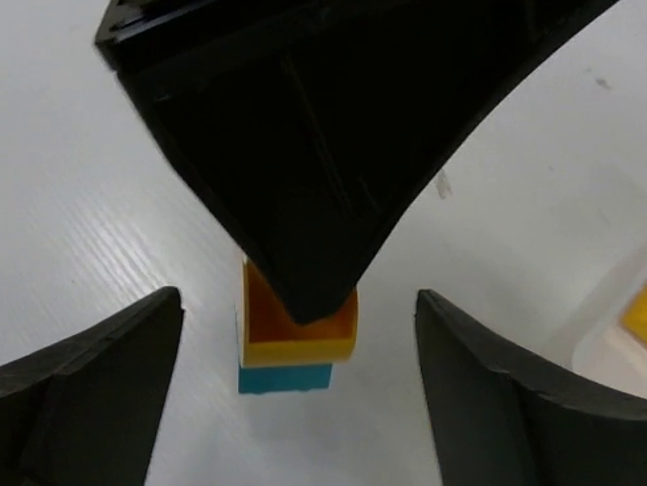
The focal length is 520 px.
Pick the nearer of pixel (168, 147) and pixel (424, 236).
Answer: pixel (168, 147)
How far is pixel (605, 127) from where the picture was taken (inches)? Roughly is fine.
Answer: 15
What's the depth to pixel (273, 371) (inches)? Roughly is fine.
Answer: 6
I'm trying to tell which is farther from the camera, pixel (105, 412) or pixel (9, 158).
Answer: pixel (9, 158)
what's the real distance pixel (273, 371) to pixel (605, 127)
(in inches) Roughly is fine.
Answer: 13
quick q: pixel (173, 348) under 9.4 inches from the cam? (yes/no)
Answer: yes
